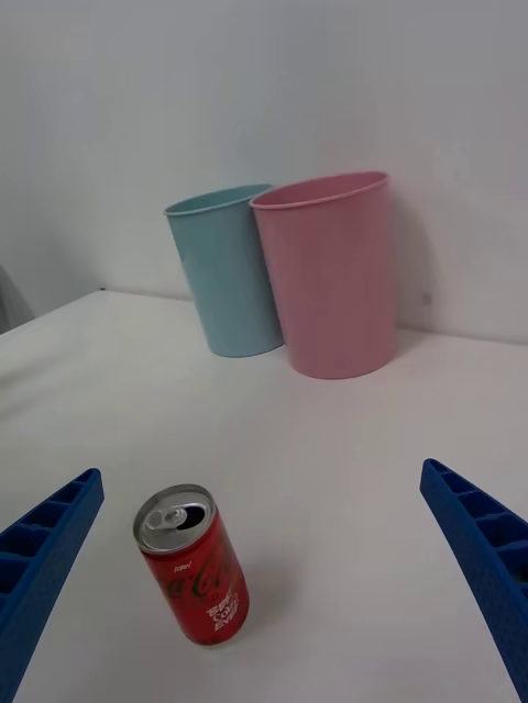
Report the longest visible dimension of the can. Maybe 11.1 cm.
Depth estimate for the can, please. Its depth is about 25.2 cm.
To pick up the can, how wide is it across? Roughly 5.2 cm.
